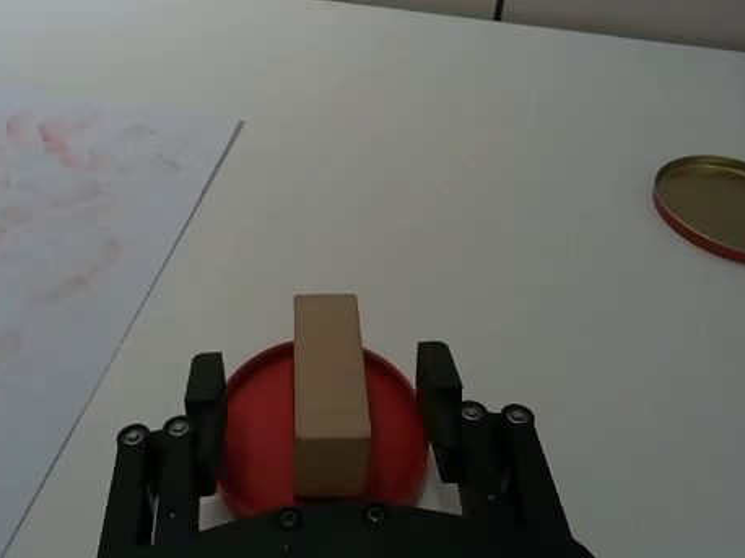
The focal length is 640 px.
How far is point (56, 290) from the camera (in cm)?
23.7
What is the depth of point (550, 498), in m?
0.130
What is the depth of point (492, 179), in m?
0.286
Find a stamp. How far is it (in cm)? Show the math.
Pixel: (329, 389)
Edges: (295, 396), (367, 395)
Size in the image = √((367 - 295)² + (396 - 395)²) = 72 px
Actual size ≈ 1.7 cm
Distance from the camera = focal length × actual size / size in the image = 640 × 1.7 / 72 = 15.1 cm
